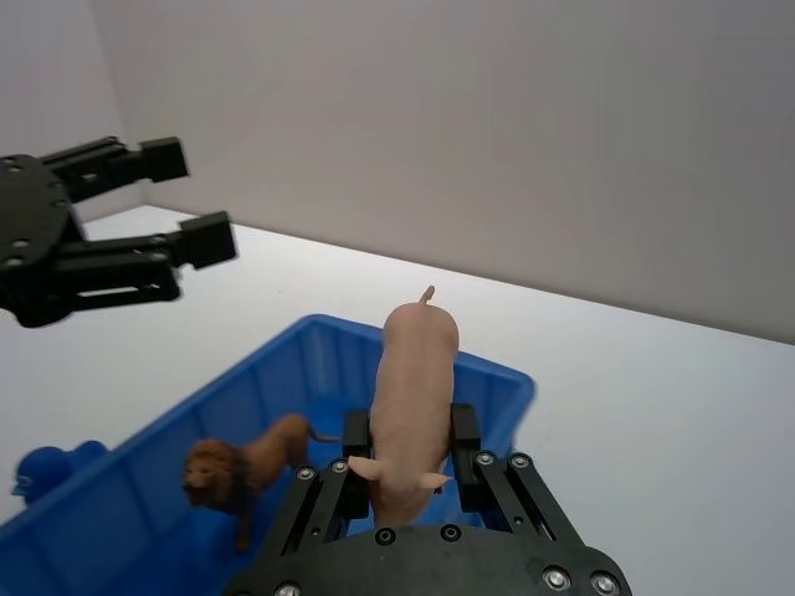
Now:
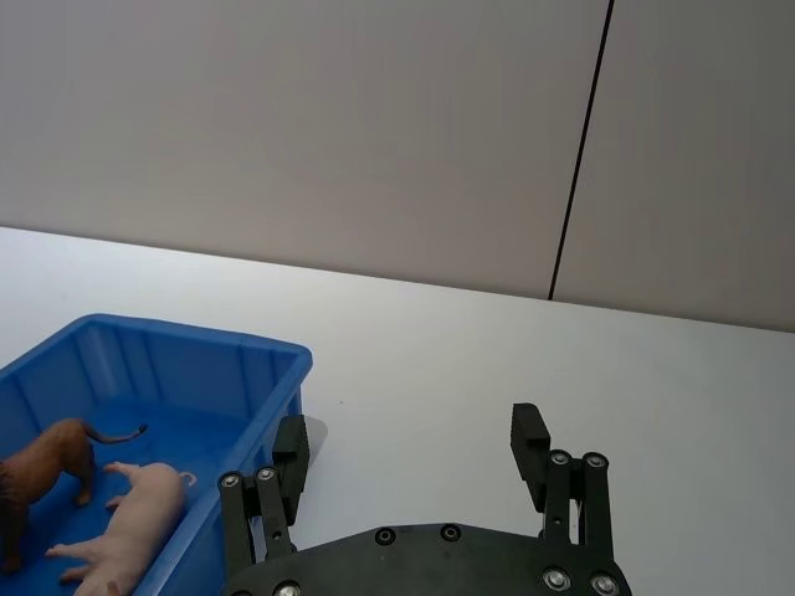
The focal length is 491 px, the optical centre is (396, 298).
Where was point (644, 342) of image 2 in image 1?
out of view
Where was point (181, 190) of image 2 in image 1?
[387, 196]
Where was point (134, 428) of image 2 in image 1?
[341, 429]
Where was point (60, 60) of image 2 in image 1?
[296, 76]
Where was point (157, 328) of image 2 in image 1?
[373, 334]
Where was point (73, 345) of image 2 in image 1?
[298, 342]
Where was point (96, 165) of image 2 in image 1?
[314, 171]
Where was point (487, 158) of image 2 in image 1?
[745, 168]
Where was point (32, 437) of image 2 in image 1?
[261, 424]
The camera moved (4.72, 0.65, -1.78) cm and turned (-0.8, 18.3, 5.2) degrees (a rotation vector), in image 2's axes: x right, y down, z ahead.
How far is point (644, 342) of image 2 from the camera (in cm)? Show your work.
Match in image 1: out of view, so can't triangulate
Estimated depth ≈ 47.2 cm
